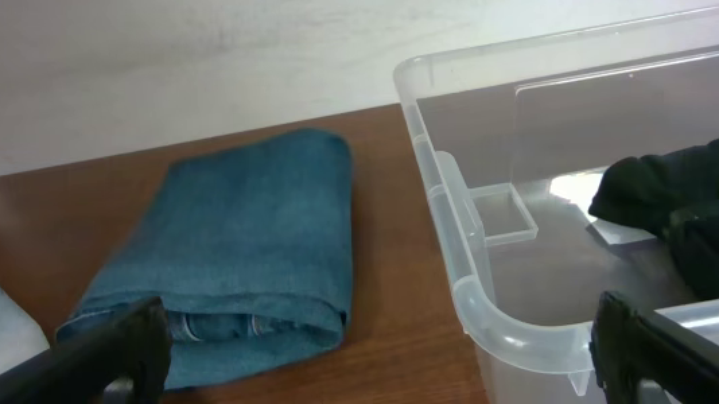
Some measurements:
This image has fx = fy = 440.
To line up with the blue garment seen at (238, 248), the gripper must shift left.
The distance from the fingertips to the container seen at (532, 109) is 31.6cm.
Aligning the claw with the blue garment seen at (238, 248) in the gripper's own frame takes 10.6cm left and 12.4cm down.
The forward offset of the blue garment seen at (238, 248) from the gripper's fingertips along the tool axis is 18.8cm.
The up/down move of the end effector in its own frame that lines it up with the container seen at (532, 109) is 5.1cm down.
